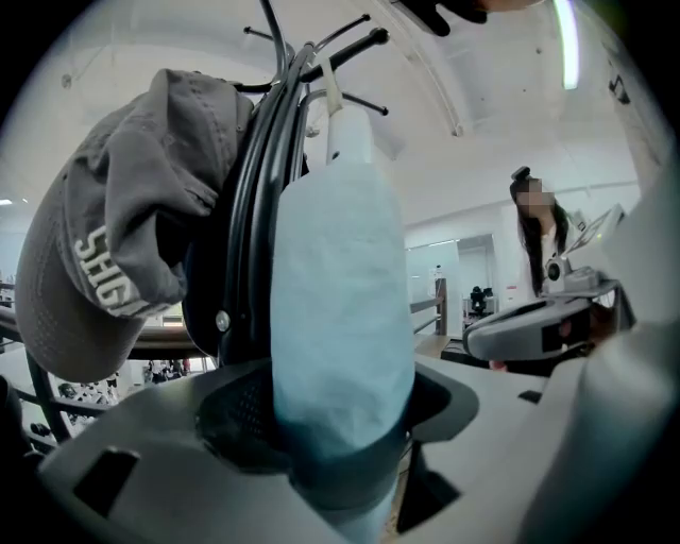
Give the depth of the umbrella @ x=340, y=309 relative to the camera. Answer in a sentence. -> The range from the camera to the umbrella @ x=340, y=309 is 0.066 m.
For the surface at x=372, y=213 and the surface at x=276, y=179, which is farther from the camera? Answer in a sentence. -> Of the surface at x=372, y=213 and the surface at x=276, y=179, the one farther from the camera is the surface at x=276, y=179.
Measure the straight-line distance from the umbrella @ x=340, y=309 to the surface at x=251, y=236. Answer in a sentence. -> The direct distance between the umbrella @ x=340, y=309 and the surface at x=251, y=236 works out to 0.076 m.
